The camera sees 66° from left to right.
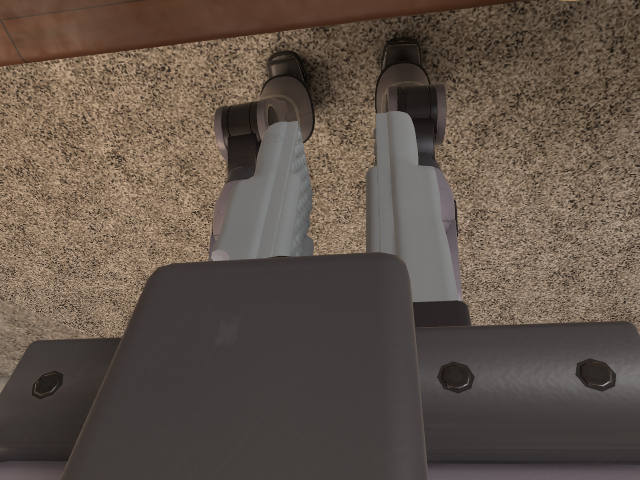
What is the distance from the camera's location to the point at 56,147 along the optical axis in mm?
1530

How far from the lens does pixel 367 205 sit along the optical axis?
0.381 ft

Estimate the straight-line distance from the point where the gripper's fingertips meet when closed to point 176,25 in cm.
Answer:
42.4

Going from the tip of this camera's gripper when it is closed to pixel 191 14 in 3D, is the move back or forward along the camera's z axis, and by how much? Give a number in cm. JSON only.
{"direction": "forward", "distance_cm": 33.8}

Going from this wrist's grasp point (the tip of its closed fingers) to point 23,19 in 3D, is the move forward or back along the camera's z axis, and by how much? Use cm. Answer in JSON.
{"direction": "forward", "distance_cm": 35.4}

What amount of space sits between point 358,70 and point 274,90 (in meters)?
0.26

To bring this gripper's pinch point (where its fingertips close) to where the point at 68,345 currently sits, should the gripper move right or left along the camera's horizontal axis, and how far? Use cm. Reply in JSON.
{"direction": "left", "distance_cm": 4.8}

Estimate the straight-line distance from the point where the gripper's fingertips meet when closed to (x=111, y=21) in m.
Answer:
0.46

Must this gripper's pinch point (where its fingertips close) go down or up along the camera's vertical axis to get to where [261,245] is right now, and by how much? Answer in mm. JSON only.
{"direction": "down", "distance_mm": 28}

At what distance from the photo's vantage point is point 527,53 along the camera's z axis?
1.23 m

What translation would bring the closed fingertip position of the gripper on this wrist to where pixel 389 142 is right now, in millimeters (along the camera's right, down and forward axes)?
(11, 1, -25)

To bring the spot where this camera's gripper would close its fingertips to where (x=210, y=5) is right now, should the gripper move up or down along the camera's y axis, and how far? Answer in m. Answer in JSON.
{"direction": "up", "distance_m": 0.204}

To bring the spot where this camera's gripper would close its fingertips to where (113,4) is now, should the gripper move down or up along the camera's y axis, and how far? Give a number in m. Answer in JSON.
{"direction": "up", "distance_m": 0.207}

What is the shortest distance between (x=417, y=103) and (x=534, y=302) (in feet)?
4.14

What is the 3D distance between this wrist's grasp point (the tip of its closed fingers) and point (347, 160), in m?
1.35

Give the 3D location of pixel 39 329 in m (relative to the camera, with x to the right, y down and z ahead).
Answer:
(-1.243, 0.397, 2.202)

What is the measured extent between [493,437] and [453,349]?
0.01m

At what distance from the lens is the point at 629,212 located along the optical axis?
1.54 m

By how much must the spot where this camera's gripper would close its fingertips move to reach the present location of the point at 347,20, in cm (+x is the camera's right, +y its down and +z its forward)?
(2.0, -19.0, 33.3)

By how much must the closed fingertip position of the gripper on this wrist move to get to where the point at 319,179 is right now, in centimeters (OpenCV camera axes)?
(-0.8, -16.1, 138.3)
